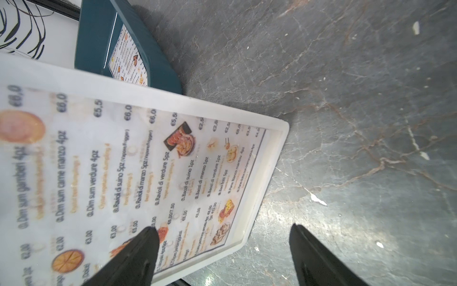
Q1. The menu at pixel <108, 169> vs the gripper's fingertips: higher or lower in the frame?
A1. higher

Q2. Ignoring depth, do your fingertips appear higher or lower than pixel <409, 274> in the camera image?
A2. higher

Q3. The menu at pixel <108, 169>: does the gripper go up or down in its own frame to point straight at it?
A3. up

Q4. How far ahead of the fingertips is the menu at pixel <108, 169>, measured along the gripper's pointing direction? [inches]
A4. ~0.5 in

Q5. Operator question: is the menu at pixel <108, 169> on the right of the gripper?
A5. nope

